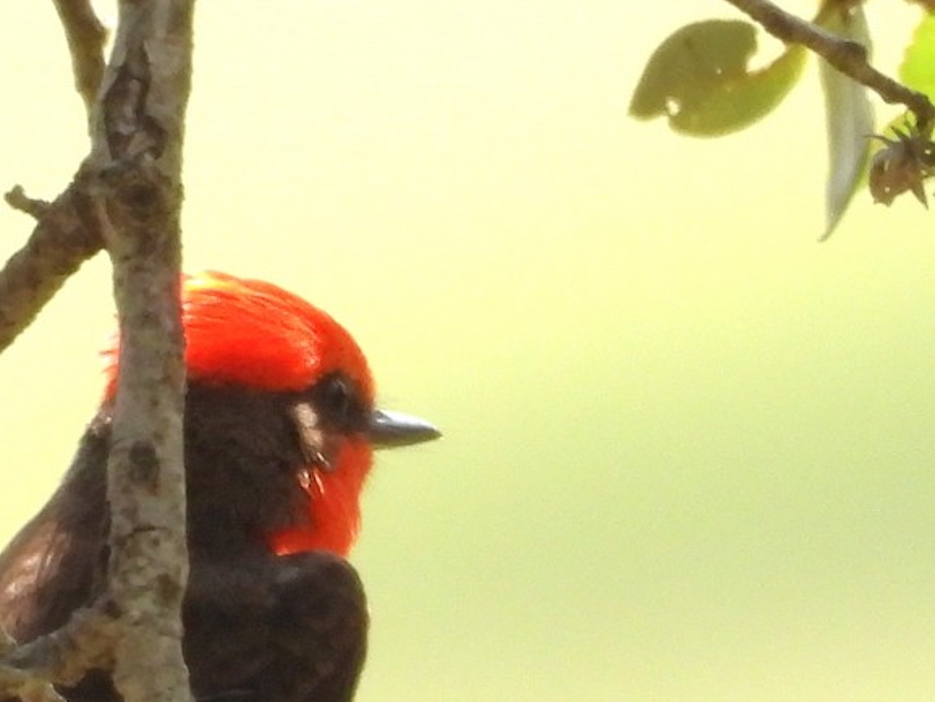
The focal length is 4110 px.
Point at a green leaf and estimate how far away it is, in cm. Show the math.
Location: (845, 118)
Endpoints: (827, 240), (846, 10)
Apparent size = sqrt((846 - 827)^2 + (240 - 10)^2) = 231 px
Real size: about 2.4 cm
Depth = focal length * real size / apparent size = 4110 * 2.4 / 231 = 42.7 cm
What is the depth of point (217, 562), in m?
0.636
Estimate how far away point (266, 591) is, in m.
0.624
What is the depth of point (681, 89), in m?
0.438
